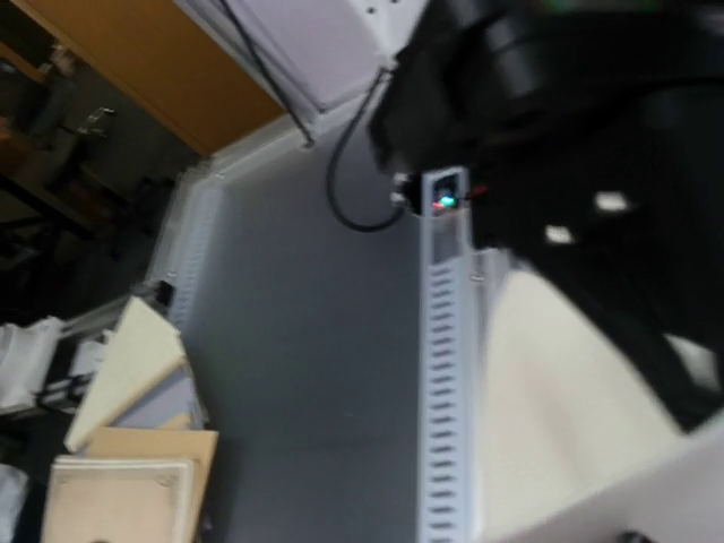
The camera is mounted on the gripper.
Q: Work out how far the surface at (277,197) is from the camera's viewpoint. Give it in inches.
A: 27.9
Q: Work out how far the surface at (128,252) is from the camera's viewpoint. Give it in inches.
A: 116.0
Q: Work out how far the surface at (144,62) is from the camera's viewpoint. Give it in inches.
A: 55.3
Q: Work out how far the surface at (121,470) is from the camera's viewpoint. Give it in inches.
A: 22.2
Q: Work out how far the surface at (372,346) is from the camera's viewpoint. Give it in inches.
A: 19.4
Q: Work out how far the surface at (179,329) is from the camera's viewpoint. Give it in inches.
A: 27.4
